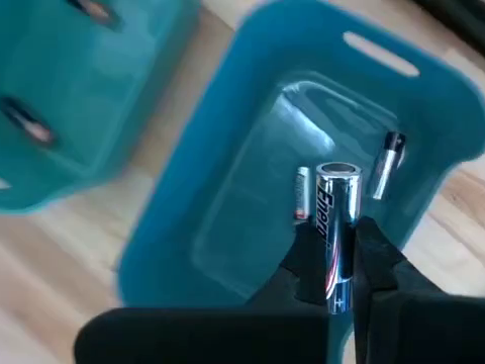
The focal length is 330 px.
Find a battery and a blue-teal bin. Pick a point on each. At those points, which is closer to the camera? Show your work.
Battery: at (338, 176), depth ≈ 9.6 cm
Blue-teal bin: at (85, 70), depth ≈ 26.2 cm
Comparison: 9.6 < 26.2
Answer: battery
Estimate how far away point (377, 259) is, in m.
0.077
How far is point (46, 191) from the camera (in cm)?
22.6
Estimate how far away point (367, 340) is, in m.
0.061
